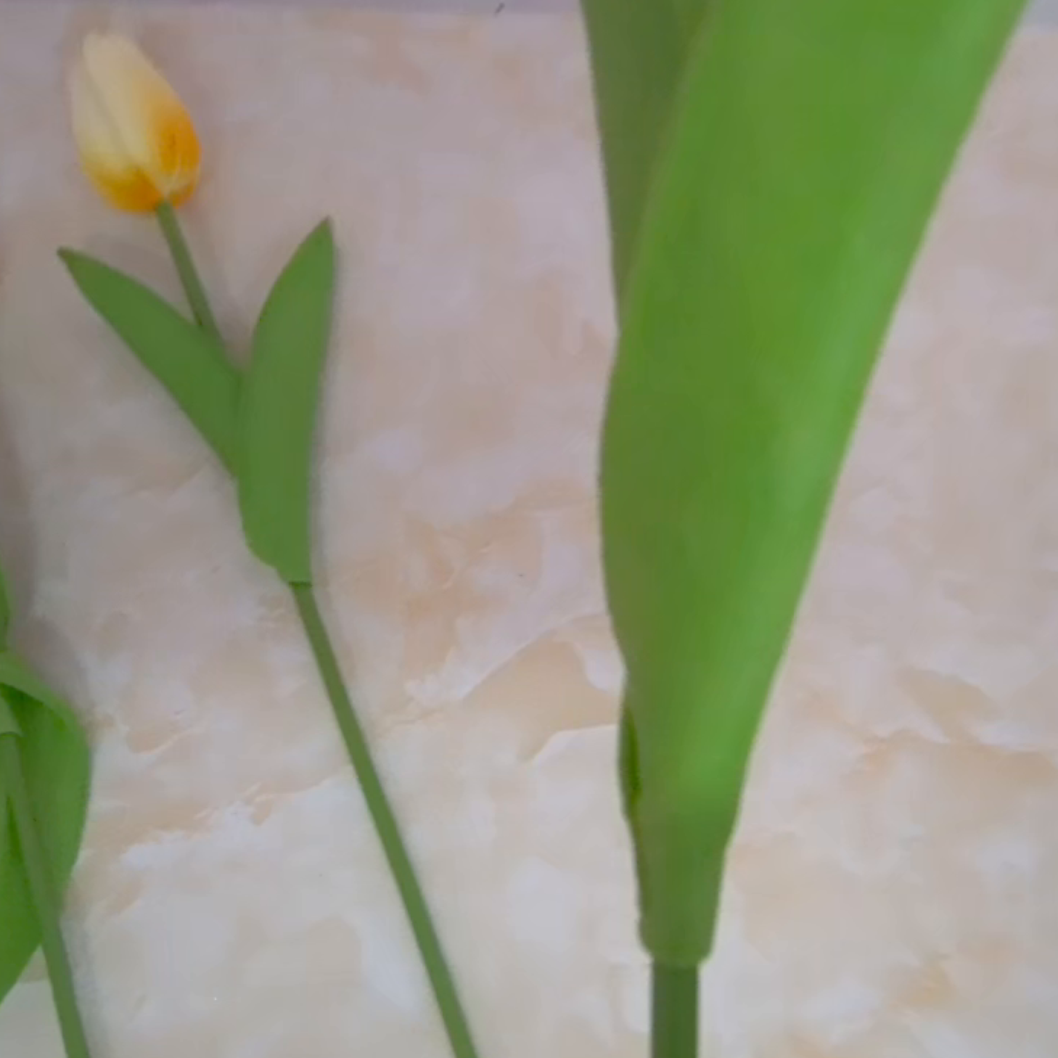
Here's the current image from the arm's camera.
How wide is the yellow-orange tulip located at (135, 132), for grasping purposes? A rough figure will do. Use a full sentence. The physical width of the yellow-orange tulip located at (135, 132) comes out to 3 cm.
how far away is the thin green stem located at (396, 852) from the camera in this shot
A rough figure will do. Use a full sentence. The estimated depth of the thin green stem located at (396, 852) from the camera is 25 cm.
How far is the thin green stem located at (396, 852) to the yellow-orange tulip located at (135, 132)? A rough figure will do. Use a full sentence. The straight-line distance between the thin green stem located at (396, 852) and the yellow-orange tulip located at (135, 132) is 20 cm.
